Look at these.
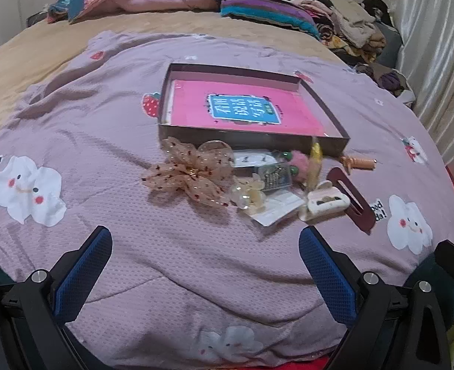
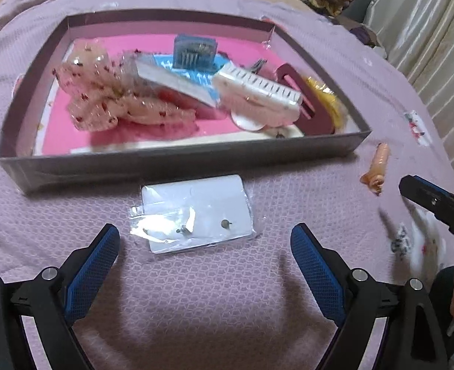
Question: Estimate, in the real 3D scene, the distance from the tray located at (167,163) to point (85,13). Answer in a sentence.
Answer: The actual distance between the tray located at (167,163) and point (85,13) is close to 24.2 centimeters.

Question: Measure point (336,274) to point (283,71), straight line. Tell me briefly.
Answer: The distance separating point (336,274) and point (283,71) is roughly 21.5 centimeters.

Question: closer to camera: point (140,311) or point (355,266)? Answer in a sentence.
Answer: Between point (140,311) and point (355,266), the lens is nearest to point (140,311).

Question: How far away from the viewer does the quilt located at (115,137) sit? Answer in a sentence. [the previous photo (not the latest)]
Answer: The quilt located at (115,137) appears at a camera distance of 29.7 centimeters.

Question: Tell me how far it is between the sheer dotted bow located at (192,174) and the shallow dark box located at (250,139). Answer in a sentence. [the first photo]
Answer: A string stretched from the sheer dotted bow located at (192,174) to the shallow dark box located at (250,139) would measure 10.0 centimeters.

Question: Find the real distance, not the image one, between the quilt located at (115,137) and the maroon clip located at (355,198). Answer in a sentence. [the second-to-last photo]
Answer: The quilt located at (115,137) and the maroon clip located at (355,198) are 35.0 centimeters apart.

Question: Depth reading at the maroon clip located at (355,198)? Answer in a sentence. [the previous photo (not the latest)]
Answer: The camera sees the maroon clip located at (355,198) at a depth of 28.2 centimeters.

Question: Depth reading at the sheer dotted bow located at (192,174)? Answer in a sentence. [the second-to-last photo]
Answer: The depth of the sheer dotted bow located at (192,174) is 25.3 centimeters.

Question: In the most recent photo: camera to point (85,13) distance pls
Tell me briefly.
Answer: Point (85,13) sits 17.8 centimeters from the camera.

